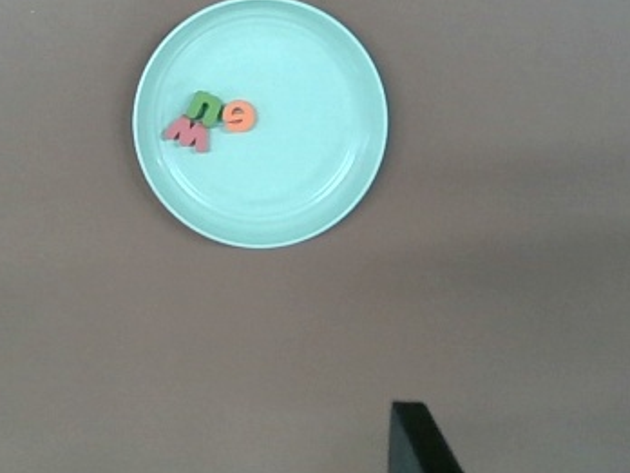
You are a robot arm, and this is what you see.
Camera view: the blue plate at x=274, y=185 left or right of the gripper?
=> I'd say right.
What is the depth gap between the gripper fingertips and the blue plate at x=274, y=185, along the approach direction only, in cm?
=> Approximately 41.6 cm.
